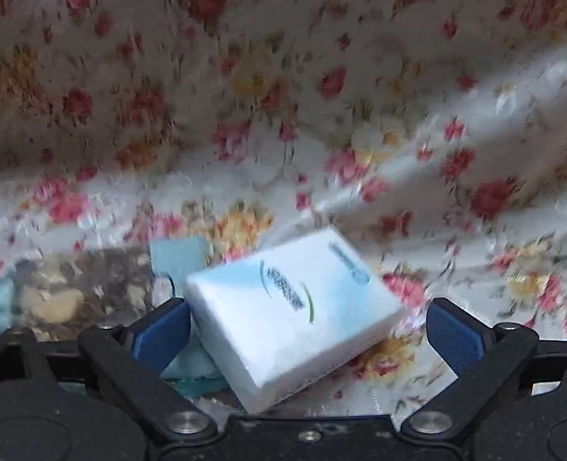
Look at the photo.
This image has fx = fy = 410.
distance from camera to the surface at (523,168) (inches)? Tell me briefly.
About 7.7 inches.

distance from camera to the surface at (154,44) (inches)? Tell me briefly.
About 8.4 inches.

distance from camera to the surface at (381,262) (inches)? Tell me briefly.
About 8.0 inches.

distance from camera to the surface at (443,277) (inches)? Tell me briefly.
About 7.7 inches.

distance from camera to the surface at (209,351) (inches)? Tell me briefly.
About 5.3 inches.

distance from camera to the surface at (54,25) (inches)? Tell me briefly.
About 8.2 inches.

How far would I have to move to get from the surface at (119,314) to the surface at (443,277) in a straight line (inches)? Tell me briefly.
6.0 inches

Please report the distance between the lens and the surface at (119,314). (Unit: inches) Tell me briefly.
About 6.4 inches.

